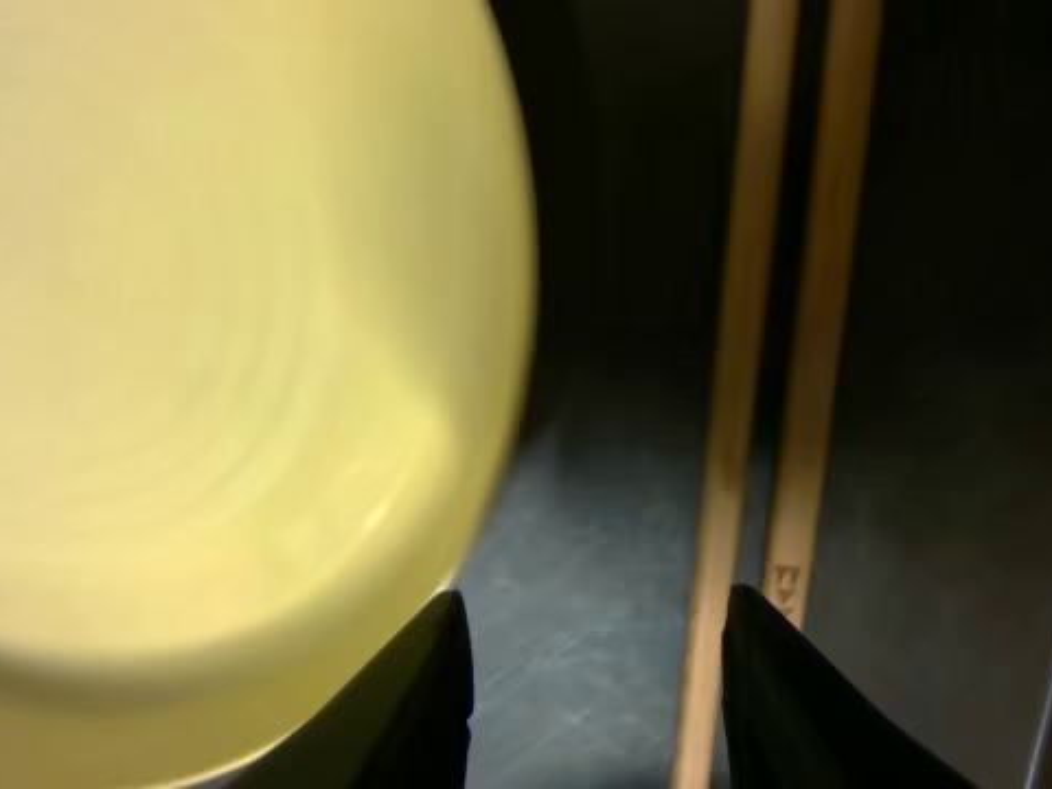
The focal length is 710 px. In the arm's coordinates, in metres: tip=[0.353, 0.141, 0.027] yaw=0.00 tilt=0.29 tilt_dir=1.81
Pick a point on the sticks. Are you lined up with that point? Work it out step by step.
Sticks: pixel (761, 264)
Where the gripper would land: (595, 559)
Offset right in the image ≈ 0.026 m
Offset up in the image ≈ 0.052 m
Image right, in the arm's axes = (cos(yaw), sin(yaw)) = (cos(0.00), sin(0.00)) = (1.000, 0.000)
Image up, in the arm's axes = (-sin(yaw), cos(yaw)) = (0.000, 1.000)
Move = offset right × image right + offset up × image up = 0.026 × (1.000, 0.000) + 0.052 × (0.000, 1.000) = (0.026, 0.052) m
Target = tip + move = (0.353, 0.141) + (0.026, 0.052) = (0.379, 0.193) m
Distance to move = √(0.026² + 0.052²) = 0.058 m
Lined up (within 0.02 m)? 0.058 ≥ 0.02, so no
